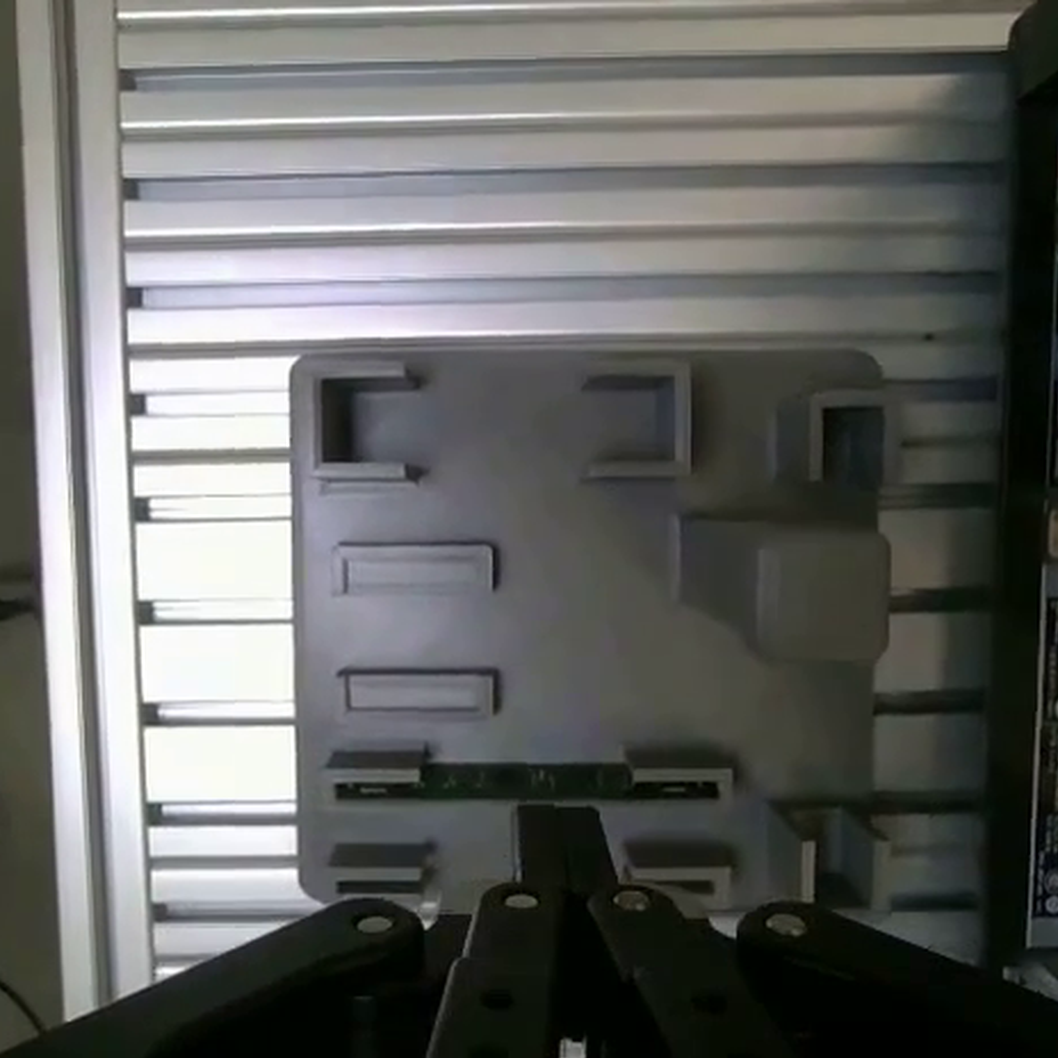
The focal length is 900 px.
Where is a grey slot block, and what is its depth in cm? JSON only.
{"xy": [365, 568], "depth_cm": 32.7}
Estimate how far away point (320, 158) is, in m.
0.334
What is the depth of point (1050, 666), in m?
0.320
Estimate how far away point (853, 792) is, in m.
0.338
